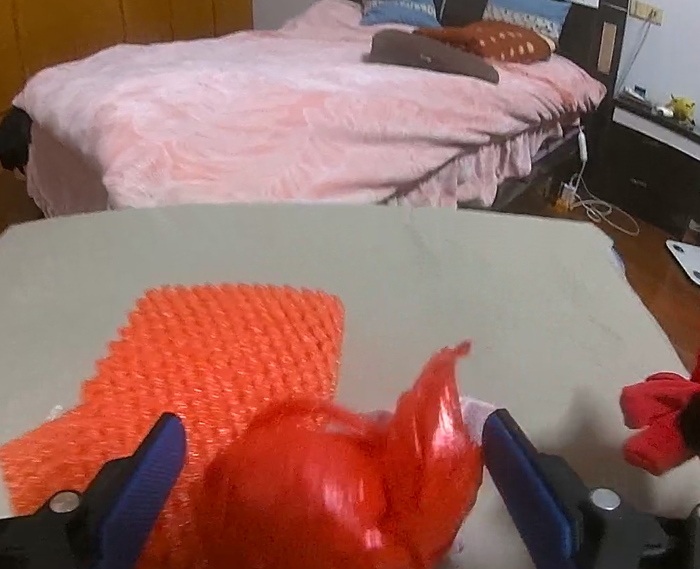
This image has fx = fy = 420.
1. From this vantage point, how far off is pixel (293, 458) in mm?
91 millimetres
2. From this vantage point, how far off is the grey table at (469, 279) in mm?
258 millimetres
3. From this vantage point, how far off is the pink bed at (306, 123) in mm?
531 millimetres
